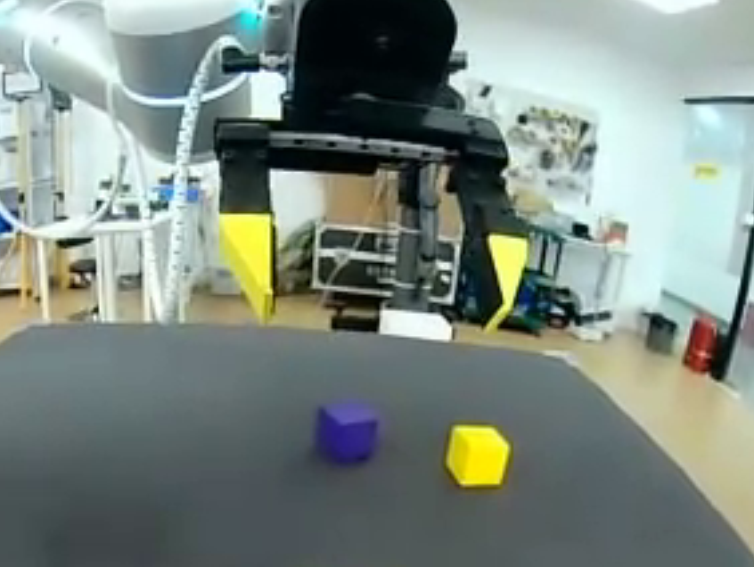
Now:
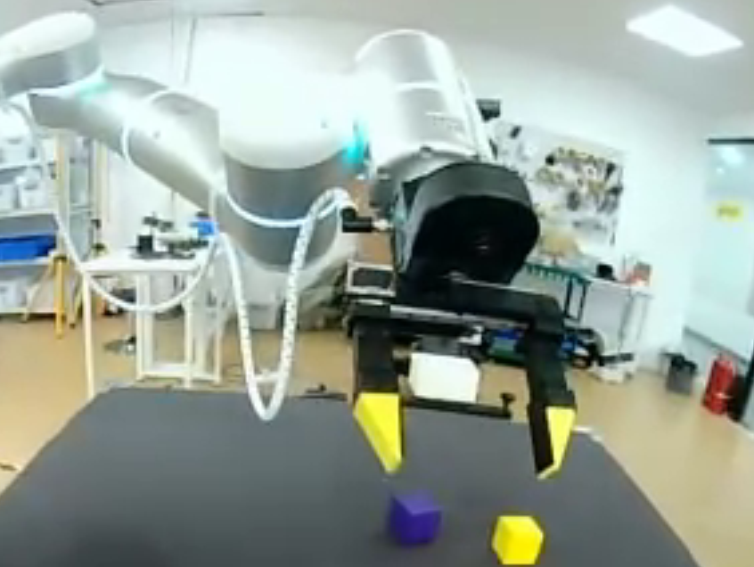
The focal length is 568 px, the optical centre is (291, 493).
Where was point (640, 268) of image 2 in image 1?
[616, 227]
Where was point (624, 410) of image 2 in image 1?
[604, 367]
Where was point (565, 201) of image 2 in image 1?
[538, 160]
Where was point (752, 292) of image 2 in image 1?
[732, 251]
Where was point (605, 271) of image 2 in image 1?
[581, 230]
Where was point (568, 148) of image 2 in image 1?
[540, 107]
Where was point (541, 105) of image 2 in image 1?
[513, 66]
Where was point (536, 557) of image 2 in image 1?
[502, 477]
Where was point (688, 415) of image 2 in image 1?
[669, 374]
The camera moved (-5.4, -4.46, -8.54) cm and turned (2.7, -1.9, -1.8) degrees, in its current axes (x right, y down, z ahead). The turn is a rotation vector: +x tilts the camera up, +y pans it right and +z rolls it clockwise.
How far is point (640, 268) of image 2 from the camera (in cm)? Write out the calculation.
In image 1: (616, 227)
Lens distortion: too large to triangulate
Depth by eye ≈ 368.9 cm
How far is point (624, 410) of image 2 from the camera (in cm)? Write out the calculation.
In image 1: (604, 367)
Lens distortion: too large to triangulate
Depth by eye ≈ 310.1 cm
